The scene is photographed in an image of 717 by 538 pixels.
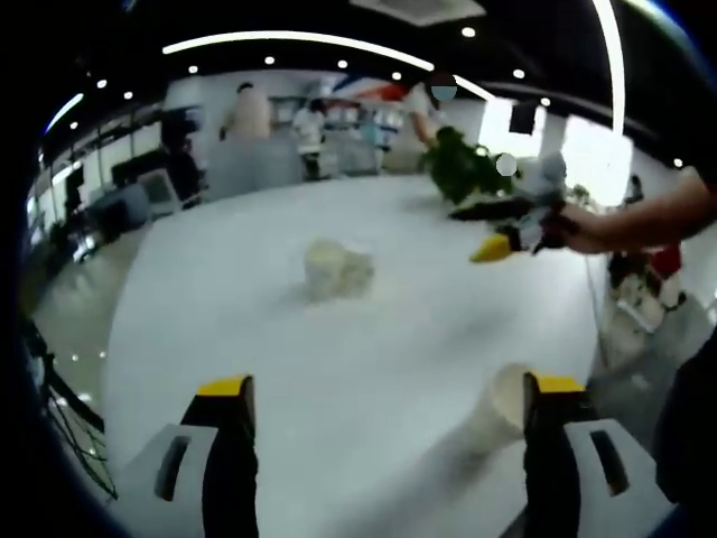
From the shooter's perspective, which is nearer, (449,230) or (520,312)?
(520,312)

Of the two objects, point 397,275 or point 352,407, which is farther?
point 397,275

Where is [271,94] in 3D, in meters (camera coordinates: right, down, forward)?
(-2.150, -3.488, 3.222)

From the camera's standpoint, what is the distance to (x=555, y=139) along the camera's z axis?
346.0 centimetres

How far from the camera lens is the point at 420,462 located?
0.189m

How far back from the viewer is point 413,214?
0.776 m

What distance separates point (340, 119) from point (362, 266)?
507.4 centimetres

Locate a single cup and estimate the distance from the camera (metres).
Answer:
[496,410], 0.147 metres

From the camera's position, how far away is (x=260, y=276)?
0.418 m

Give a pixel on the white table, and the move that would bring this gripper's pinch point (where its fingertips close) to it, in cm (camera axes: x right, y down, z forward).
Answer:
(370, 348), offset (-1.5, 4.8, 19.1)

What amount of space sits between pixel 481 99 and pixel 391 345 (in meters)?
6.358

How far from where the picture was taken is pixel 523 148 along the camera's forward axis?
407.7 centimetres

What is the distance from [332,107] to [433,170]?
15.319 feet

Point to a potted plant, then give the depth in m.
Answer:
(462, 166), 0.659 m

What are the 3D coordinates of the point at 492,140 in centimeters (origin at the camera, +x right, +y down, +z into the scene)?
(256.5, -317.7, 453.2)

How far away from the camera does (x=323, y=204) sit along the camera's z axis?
789 millimetres

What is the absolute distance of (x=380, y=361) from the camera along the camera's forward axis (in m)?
0.299

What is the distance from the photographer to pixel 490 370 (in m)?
0.294

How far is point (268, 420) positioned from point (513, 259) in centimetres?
65.9

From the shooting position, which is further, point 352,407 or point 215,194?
point 215,194
